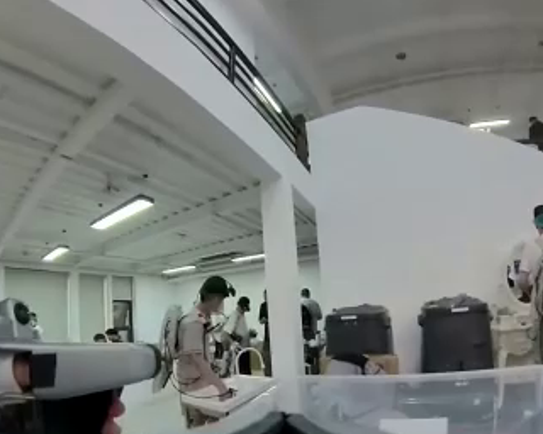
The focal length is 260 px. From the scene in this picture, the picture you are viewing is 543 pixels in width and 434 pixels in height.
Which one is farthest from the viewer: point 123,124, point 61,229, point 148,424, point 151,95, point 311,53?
point 311,53

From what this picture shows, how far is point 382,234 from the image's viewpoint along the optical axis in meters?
2.733

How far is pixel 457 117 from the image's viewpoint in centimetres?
597.2

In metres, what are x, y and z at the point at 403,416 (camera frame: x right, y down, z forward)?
(0.290, 0.415, 0.399)

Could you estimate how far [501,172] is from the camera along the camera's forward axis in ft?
7.853

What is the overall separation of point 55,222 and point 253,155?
3.240 meters

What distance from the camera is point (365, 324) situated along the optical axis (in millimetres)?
1867

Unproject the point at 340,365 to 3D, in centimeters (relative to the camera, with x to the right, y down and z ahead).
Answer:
(43.2, 90.6, 136.7)

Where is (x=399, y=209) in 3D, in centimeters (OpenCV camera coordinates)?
(142.6, -13.5, 274.0)

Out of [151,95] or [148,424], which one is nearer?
[151,95]

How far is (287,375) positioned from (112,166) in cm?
261.8

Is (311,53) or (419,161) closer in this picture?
(419,161)

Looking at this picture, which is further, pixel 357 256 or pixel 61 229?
pixel 61 229

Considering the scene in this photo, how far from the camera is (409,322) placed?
2.275 m

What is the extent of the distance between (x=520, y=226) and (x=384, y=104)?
194.87 inches

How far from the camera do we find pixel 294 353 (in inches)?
75.81

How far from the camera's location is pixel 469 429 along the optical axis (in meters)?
0.325

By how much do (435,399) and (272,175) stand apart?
2.254 m

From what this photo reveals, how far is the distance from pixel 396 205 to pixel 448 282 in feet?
3.338

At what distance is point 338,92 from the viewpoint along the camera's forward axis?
6208 mm

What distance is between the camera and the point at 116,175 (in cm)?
258.6

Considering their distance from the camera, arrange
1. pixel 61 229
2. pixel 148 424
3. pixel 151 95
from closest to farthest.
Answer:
1. pixel 151 95
2. pixel 148 424
3. pixel 61 229

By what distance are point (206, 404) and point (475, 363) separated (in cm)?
203.6
